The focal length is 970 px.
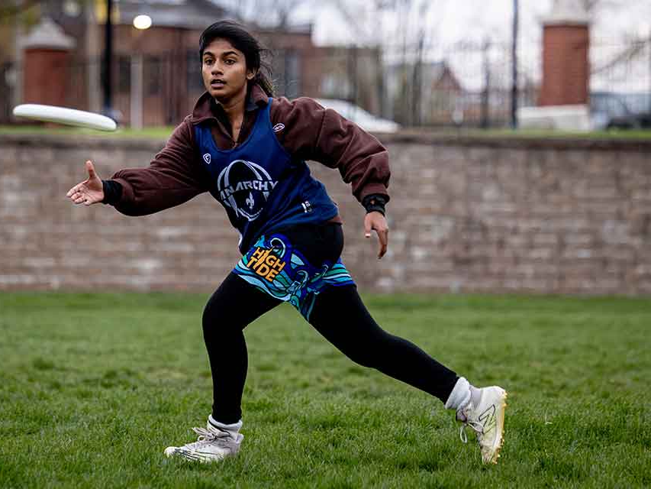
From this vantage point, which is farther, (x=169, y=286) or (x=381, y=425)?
(x=169, y=286)

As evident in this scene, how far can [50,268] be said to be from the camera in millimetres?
13905

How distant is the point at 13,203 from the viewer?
45.5ft

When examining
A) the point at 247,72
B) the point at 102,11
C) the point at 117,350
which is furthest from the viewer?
the point at 102,11

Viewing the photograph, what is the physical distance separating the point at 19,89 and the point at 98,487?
18491 mm

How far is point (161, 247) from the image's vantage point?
14037 millimetres

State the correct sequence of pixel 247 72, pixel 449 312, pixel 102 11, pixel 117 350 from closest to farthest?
1. pixel 247 72
2. pixel 117 350
3. pixel 449 312
4. pixel 102 11

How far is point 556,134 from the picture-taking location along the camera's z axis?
595 inches

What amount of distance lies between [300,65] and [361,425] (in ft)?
56.5

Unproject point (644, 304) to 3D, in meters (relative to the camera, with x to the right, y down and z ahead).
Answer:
(4.50, 0.85, 13.70)

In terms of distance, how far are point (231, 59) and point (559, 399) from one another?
319 centimetres

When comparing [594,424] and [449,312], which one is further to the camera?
[449,312]

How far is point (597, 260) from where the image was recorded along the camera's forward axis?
47.5 ft

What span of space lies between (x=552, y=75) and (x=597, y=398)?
12.7 meters

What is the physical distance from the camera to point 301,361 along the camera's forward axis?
318 inches

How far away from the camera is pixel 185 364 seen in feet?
25.5

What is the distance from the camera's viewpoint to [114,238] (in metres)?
13.9

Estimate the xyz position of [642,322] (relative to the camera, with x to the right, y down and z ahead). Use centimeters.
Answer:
(359, 88, 1099)

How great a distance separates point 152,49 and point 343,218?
35.8m

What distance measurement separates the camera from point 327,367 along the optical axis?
783cm

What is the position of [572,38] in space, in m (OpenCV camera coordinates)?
(4.51, -3.75, 17.71)

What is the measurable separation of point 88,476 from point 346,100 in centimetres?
1617

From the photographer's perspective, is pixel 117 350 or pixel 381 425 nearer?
pixel 381 425
